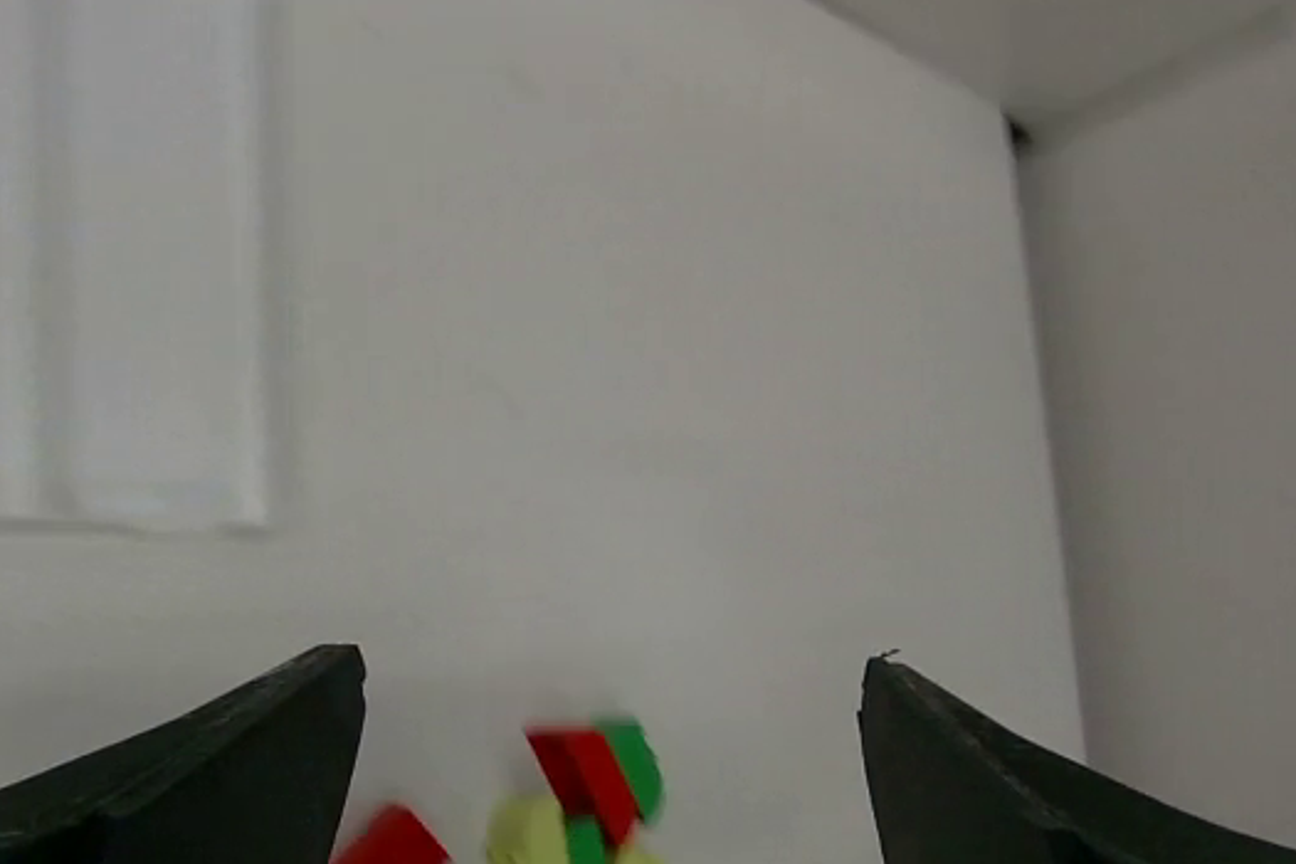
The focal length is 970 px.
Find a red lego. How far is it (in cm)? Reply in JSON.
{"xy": [576, 756], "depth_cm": 42.6}
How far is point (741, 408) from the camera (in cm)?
57.4
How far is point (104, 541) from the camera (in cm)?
34.0
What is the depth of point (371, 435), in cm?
41.4
